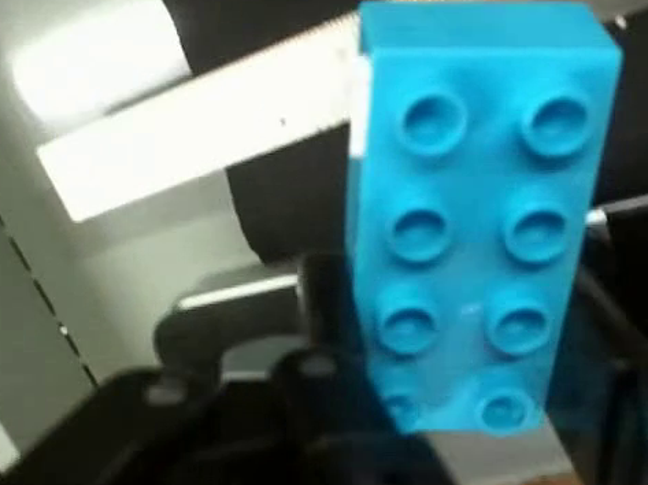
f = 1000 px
the bright cyan-blue studded plastic block grasp width = 0.035 meters
the bright cyan-blue studded plastic block tip-to-tip length = 0.066 meters
